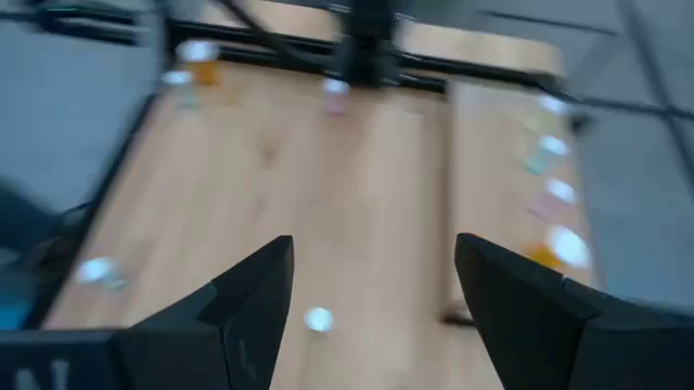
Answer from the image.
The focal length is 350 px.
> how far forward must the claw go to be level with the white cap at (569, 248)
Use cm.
about 26.4cm
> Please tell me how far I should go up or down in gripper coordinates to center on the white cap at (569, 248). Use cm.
down: 15.2cm
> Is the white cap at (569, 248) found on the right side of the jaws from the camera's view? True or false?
true
